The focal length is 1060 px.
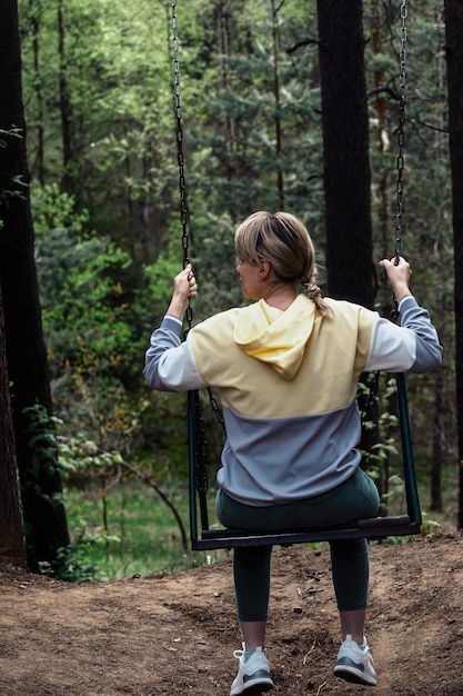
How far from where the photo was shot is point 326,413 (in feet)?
11.2

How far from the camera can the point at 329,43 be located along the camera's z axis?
28.6 feet

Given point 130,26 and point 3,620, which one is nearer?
point 3,620

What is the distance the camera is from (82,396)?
17.2 meters

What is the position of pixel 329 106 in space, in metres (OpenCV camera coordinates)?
(0.82, -2.04, 8.91)

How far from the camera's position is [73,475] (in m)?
22.7

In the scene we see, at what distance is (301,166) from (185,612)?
1518 cm

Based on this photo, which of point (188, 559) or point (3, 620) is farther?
point (188, 559)

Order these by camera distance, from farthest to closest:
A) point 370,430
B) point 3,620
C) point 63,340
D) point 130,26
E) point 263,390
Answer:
point 130,26 > point 63,340 > point 370,430 > point 3,620 > point 263,390

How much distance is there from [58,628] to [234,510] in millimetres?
1737

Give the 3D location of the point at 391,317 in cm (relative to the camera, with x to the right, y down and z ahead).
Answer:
(61, -12, 400)

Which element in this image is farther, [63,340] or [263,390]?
[63,340]

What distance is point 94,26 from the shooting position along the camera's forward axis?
90.9 feet

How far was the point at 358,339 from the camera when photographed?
346cm

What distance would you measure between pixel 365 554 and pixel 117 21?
25601 millimetres

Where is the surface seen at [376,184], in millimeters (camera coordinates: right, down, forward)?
(2720, -3063, 19766)

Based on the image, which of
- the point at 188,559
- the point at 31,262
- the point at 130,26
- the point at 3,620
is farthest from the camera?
the point at 130,26

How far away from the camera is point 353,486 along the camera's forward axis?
3.49m

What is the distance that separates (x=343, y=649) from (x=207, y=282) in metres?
19.8

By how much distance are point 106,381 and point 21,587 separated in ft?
51.1

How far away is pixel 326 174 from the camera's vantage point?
9031 mm

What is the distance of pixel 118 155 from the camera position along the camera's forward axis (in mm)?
31953

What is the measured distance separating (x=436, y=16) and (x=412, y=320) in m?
13.2
